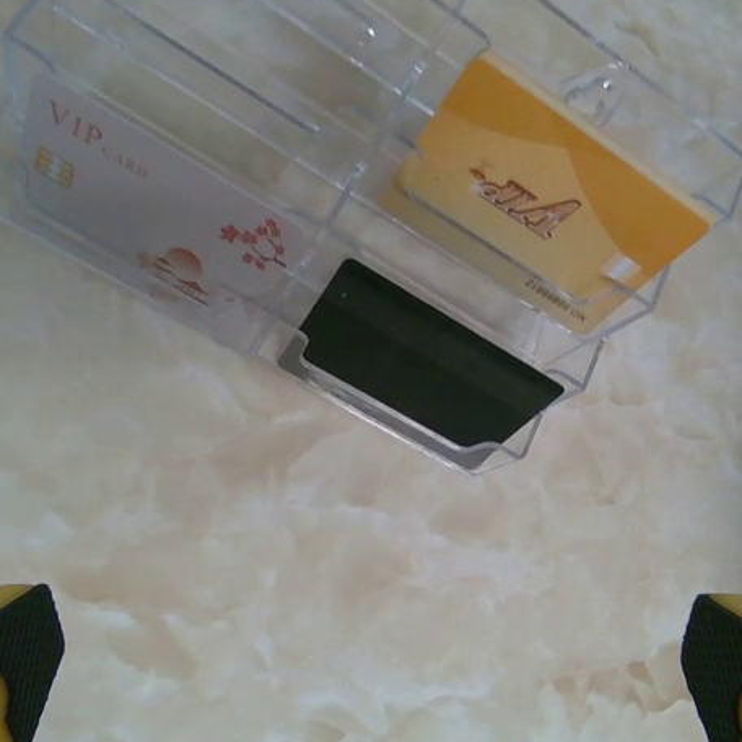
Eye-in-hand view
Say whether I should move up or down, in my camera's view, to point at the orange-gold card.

up

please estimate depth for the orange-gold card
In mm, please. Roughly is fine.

188

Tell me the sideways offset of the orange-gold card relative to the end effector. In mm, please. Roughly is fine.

right: 41

